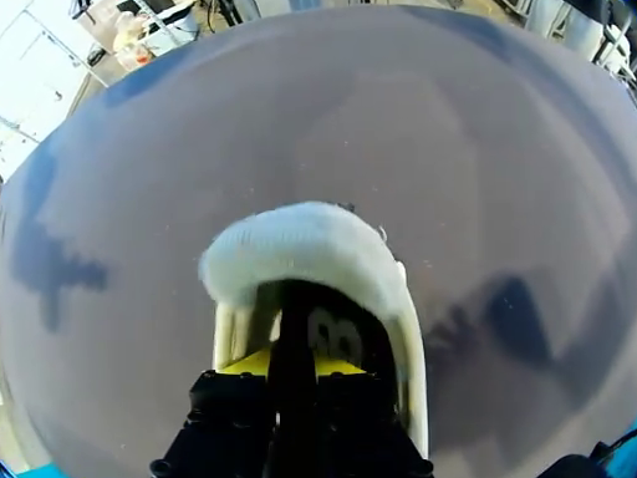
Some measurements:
lens-to-surface at x=281, y=97 distance (millimeters) = 201
depth at the surface at x=495, y=127 (millimeters) = 177
the surface at x=162, y=446 camera range (millimeters) = 145
d(the surface at x=183, y=237, the surface at x=427, y=376) (millimeters) = 201
camera depth of the surface at x=183, y=237 (millimeters) = 182
camera-to-surface at x=97, y=89 distance (millimeters) = 1456
the surface at x=427, y=376 camera range (millimeters) = 145
